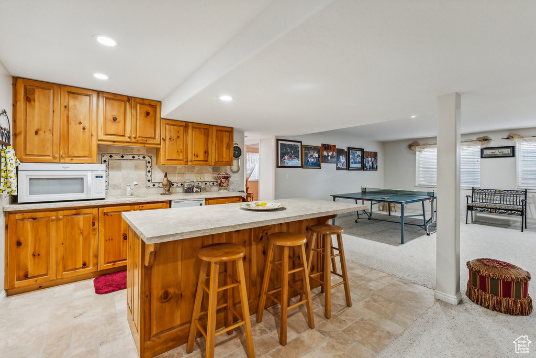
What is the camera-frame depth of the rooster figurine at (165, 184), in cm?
367.2
